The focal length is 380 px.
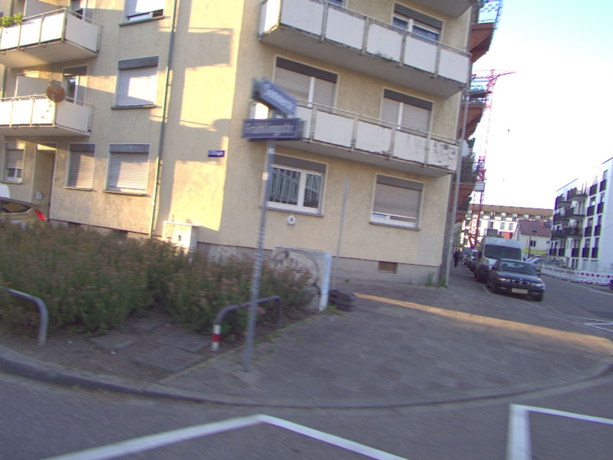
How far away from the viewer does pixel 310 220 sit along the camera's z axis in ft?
39.6

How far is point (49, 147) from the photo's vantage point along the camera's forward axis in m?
14.8

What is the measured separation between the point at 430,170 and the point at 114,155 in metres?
10.9

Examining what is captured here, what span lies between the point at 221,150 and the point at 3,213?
232 inches

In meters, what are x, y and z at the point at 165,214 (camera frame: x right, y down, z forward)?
(-4.50, -0.47, 12.00)

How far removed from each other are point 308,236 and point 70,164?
31.7 feet

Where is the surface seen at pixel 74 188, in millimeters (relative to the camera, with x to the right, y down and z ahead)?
(-8738, -1510, 14164)

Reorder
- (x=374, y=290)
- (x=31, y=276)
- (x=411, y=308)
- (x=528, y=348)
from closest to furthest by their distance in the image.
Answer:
(x=31, y=276) → (x=528, y=348) → (x=411, y=308) → (x=374, y=290)

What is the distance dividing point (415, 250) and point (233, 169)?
7.03 metres

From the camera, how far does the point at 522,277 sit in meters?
14.3

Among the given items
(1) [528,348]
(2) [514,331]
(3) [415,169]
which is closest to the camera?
(1) [528,348]

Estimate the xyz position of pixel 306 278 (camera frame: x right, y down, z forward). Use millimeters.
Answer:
(1, 869, 7058)

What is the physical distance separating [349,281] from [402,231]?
9.80ft

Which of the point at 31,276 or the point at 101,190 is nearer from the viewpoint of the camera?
the point at 31,276

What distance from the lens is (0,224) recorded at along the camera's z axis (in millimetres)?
8072

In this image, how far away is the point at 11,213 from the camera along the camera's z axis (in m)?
10.9

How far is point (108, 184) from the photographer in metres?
13.3

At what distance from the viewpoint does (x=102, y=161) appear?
44.0 ft

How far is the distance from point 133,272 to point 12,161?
48.1 ft

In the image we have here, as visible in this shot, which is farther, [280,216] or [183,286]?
[280,216]

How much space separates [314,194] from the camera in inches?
603

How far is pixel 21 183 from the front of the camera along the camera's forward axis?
51.3 ft

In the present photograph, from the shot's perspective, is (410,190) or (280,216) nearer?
(280,216)
